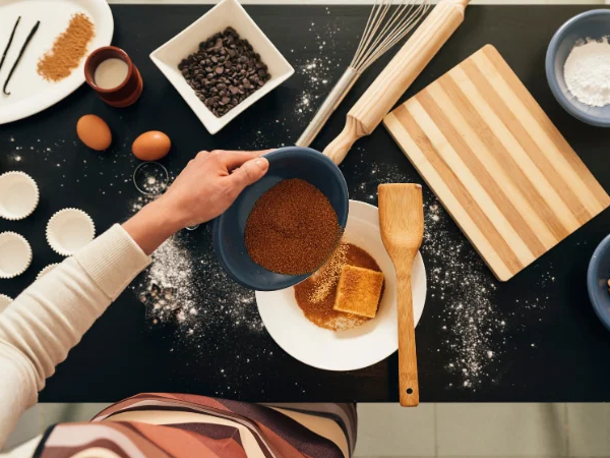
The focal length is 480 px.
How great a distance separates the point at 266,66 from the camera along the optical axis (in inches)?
39.8

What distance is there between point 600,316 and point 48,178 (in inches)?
46.4

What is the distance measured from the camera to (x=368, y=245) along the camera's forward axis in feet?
3.22

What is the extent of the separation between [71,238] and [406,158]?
0.73 m

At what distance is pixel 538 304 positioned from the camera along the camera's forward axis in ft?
3.33

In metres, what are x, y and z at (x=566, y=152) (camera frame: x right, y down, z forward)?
(0.56, -0.16, 1.03)

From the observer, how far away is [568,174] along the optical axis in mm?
1029

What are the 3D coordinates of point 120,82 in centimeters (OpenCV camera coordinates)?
(-38, -30, 101)

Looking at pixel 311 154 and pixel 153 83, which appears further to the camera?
pixel 153 83

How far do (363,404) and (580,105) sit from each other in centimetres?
110

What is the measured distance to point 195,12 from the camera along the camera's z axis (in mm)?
1069

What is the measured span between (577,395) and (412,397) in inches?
15.6

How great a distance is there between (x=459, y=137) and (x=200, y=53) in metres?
0.58

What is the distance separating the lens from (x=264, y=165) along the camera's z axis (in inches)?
31.6

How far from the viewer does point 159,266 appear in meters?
1.02

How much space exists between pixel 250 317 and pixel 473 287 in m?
0.47

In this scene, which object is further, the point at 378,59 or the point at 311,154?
the point at 378,59

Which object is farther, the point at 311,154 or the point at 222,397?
the point at 222,397

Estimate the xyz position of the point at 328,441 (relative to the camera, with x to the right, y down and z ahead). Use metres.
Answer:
(0.05, 0.43, 0.98)

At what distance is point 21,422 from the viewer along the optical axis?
1.51 m

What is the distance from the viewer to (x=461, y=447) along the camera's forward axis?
163 cm
